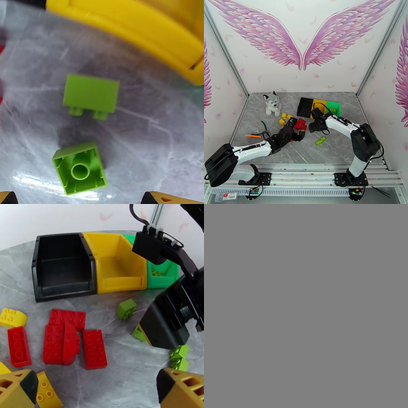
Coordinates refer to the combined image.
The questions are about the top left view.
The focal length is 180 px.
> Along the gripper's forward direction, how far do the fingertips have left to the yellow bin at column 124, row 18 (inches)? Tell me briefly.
Around 2.0 inches to go.
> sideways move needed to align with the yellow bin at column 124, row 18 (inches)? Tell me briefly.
1.0 inches right, more or less.
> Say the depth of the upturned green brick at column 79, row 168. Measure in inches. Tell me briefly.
Roughly 5.1 inches.
